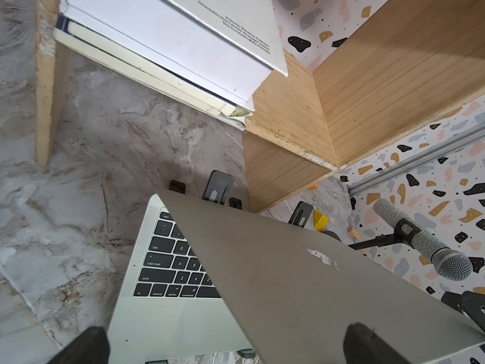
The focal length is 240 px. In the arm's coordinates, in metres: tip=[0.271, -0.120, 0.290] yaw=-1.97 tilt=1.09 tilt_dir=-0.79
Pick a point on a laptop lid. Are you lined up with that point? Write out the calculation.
Laptop lid: pixel (316, 294)
Spot straight below the gripper: (91, 340)
Gap right in the image ≈ 0.079 m
Gap up in the image ≈ 0.025 m
Image right, in the arm's axes = (cos(yaw), sin(yaw)) = (cos(-1.97), sin(-1.97)) = (-0.389, -0.921)
Image up, in the arm's axes = (-sin(yaw), cos(yaw)) = (0.921, -0.389)
Move = gap right × image right + gap up × image up = 0.079 × (-0.389, -0.921) + 0.025 × (0.921, -0.389) = (-0.008, -0.082) m
Goal = tip + move = (0.271, -0.120) + (-0.008, -0.082) = (0.263, -0.202) m
Distance to move = √((-0.008)² + (-0.082)²) = 0.082 m
Lined up (within 0.02 m)? 0.082 ≥ 0.02, so no
